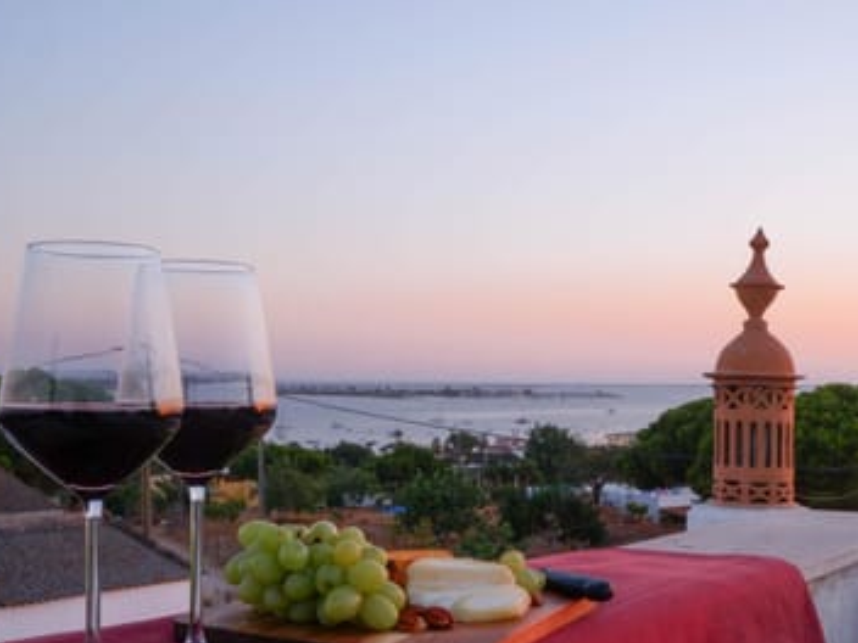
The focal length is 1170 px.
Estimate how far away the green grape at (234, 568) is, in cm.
111.9
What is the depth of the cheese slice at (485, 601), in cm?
115.4
